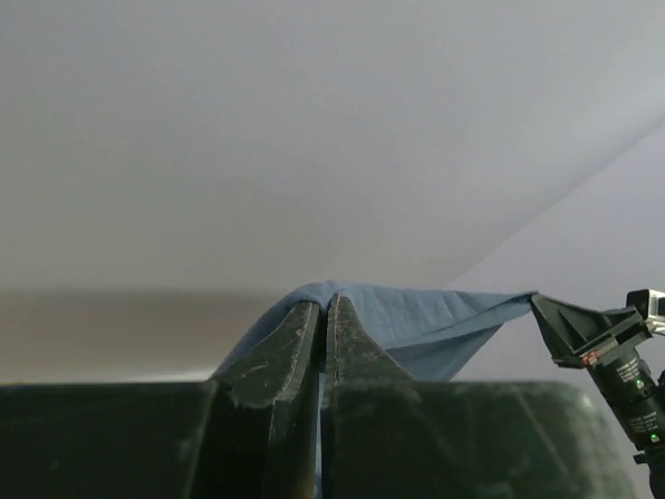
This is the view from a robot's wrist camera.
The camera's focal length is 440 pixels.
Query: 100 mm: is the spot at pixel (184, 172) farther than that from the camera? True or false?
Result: true
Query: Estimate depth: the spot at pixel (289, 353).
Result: 91 mm
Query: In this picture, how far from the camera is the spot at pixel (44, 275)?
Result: 335 mm
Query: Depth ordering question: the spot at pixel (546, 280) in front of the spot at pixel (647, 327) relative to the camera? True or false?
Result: false
